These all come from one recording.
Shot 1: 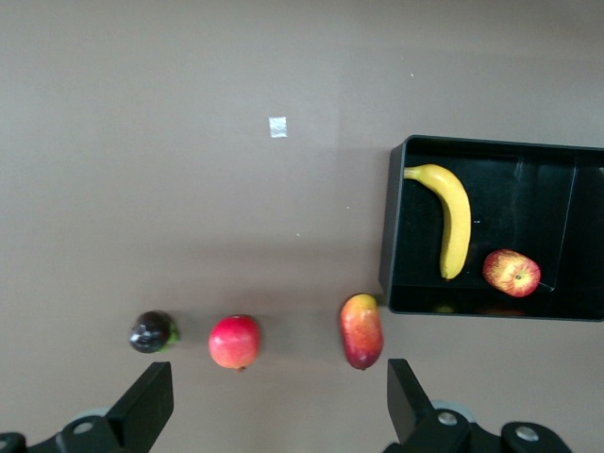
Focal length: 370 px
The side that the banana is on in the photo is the right.
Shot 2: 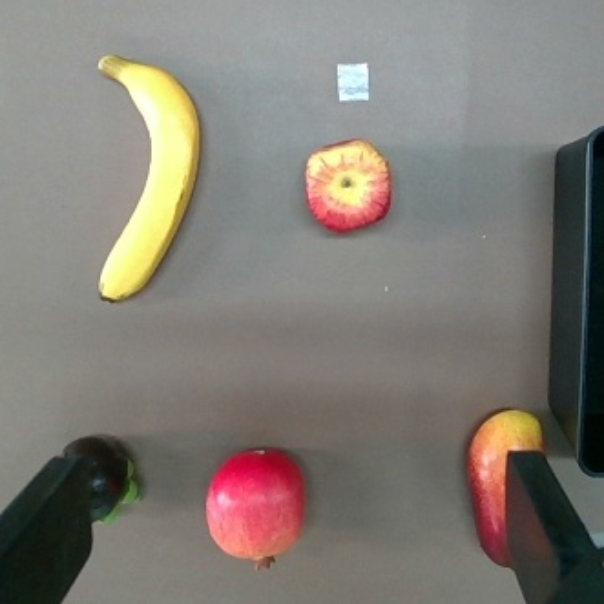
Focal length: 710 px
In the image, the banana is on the left.
